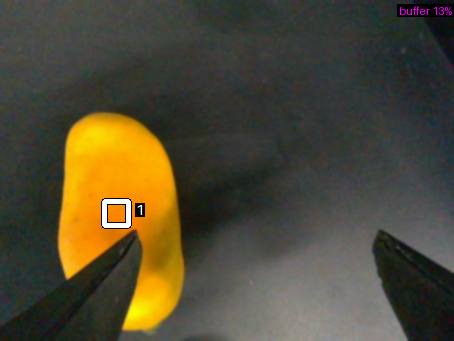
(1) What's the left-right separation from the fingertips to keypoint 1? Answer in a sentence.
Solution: For the fingers to line up with keypoint 1, the hand should shift 6.0 centimetres left.
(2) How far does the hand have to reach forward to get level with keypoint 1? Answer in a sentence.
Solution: For the fingertips to be even with keypoint 1, the arm must advance 2.9 centimetres.
